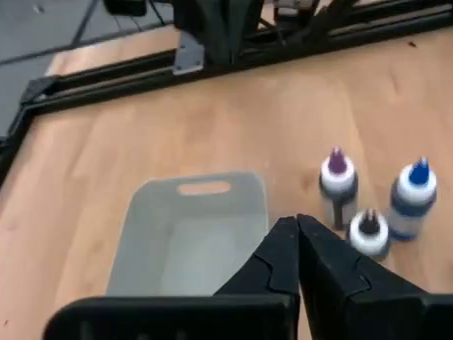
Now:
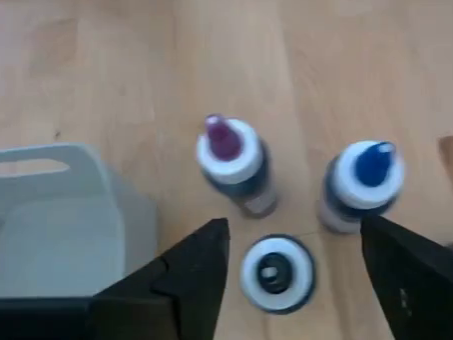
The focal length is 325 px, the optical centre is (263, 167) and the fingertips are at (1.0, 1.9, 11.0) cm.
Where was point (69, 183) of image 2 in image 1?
[229, 202]
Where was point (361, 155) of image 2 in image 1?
[413, 166]
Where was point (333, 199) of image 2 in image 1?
[398, 201]
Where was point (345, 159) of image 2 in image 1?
[404, 172]
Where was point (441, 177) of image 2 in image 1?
out of view
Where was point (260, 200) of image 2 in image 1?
[350, 210]
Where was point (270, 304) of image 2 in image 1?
[366, 242]
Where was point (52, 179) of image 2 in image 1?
[219, 198]
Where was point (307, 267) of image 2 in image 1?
[386, 228]
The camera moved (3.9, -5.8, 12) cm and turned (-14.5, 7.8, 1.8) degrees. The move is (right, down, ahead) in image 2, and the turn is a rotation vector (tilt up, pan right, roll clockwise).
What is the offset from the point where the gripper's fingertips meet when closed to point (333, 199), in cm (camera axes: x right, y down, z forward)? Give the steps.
Match in image 1: (398, 201)
Lens distortion: small
Corrected for the turn = (398, 201) rotated by (14.5, -7.8, -1.8) degrees = (349, 115)
Parallax in y = 115 - 199 = -84 px
Pixels from centre = 115 - 167 = -52 px
Depth = (focal length * move down - pixels from centre * move ahead) / parallax = (325 * (-5.8) - (-52) * 12) / (-84) = (-1885 - (-624)) / (-84) = -1261 / (-84) = 15.0 cm
Right of the camera = (x - centre x) * depth / focal length = (333 - 263) * 15.0 / 325 = 3.2 cm
Down from the camera = (y - centre y) * depth / focal length = (199 - 167) * 15.0 / 325 = 1.5 cm
Offset = (right, down, depth) - fingertips = (3.2, 1.5, 15.0) - (1.0, 1.9, 11.0) = (2.2, -0.4, 4.0) cm
Between the fingers? no
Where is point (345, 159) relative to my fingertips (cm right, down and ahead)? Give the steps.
Match in image 1: (404, 172)
Lens distortion: small
Corrected for the turn = (404, 172) rotated by (14.5, -7.8, -1.8) degrees = (356, 86)
Parallax in y = 86 - 159 = -73 px
Pixels from centre = 86 - 167 = -81 px
Depth = (focal length * move down - pixels from centre * move ahead) / parallax = (325 * (-5.8) - (-81) * 12) / (-73) = (-1885 - (-972)) / (-73) = -913 / (-73) = 12.5 cm
Right of the camera = (x - centre x) * depth / focal length = (345 - 263) * 12.5 / 325 = 3.2 cm
Down from the camera = (y - centre y) * depth / focal length = (159 - 167) * 12.5 / 325 = -0.3 cm
Offset = (right, down, depth) - fingertips = (3.2, -0.3, 12.5) - (1.0, 1.9, 11.0) = (2.2, -2.2, 1.5) cm
Between the fingers? no
